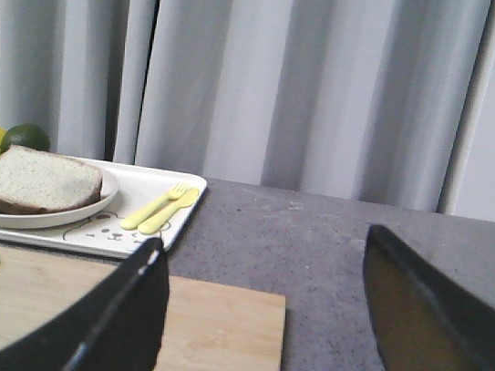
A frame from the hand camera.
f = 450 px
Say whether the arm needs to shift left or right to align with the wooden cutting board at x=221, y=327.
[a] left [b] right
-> a
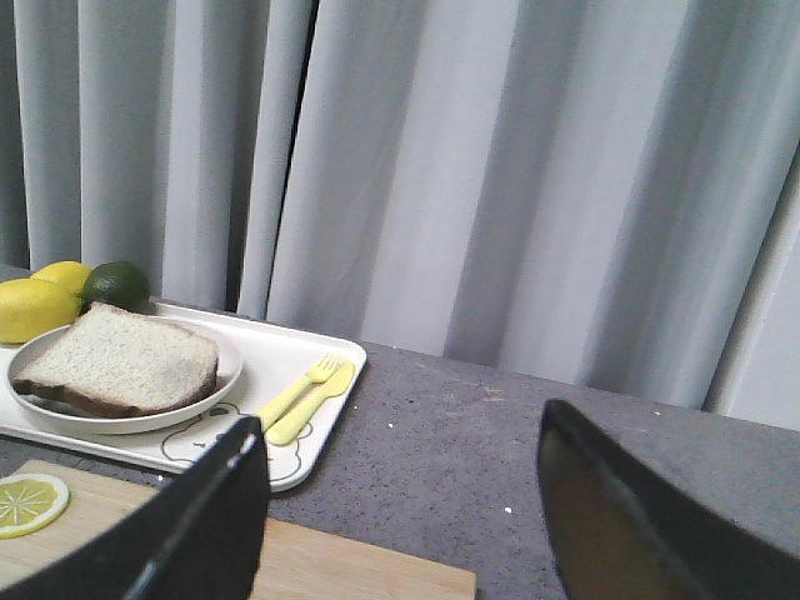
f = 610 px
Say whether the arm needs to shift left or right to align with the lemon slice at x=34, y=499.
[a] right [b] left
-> b
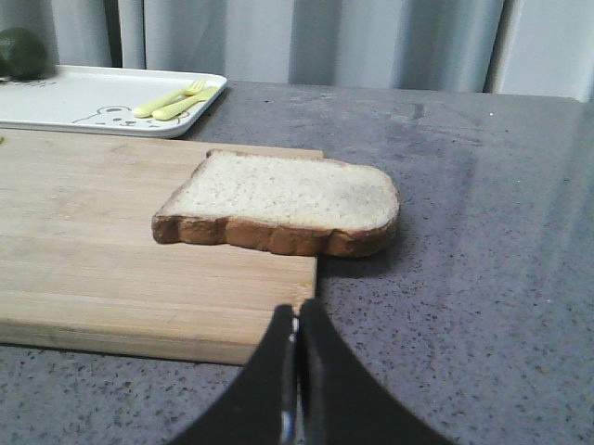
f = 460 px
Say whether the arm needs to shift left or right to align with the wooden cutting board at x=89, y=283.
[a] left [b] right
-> a
